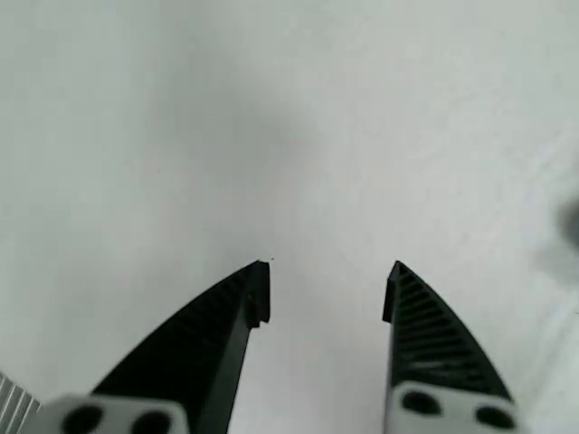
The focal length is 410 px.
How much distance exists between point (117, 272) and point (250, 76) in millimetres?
137

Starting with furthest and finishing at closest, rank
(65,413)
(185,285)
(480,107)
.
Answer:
(185,285)
(480,107)
(65,413)

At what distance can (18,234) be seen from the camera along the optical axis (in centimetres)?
26.3

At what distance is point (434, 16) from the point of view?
0.641 feet

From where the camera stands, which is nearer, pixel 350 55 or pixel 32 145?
pixel 350 55

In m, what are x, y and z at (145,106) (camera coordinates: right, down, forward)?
(-0.084, -0.064, 0.238)

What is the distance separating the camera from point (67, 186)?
0.253 meters

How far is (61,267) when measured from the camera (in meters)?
0.254

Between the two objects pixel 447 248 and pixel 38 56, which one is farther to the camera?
pixel 38 56

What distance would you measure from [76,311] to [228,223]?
4.49 inches

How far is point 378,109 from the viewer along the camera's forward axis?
202 mm

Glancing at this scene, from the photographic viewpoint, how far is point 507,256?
0.613ft

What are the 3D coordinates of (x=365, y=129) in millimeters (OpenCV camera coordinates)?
(38, -43, 204)

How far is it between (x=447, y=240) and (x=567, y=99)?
0.080m

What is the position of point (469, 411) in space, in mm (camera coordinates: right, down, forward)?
(32, 35, 73)

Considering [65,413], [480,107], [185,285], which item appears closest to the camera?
[65,413]

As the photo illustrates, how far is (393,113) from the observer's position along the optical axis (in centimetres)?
20.0

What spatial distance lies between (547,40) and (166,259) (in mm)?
218

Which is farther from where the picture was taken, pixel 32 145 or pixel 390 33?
pixel 32 145

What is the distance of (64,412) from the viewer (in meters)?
0.072

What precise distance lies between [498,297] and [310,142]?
11.5cm

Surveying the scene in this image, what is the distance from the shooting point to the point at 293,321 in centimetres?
21.3

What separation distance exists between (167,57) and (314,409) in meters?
0.208
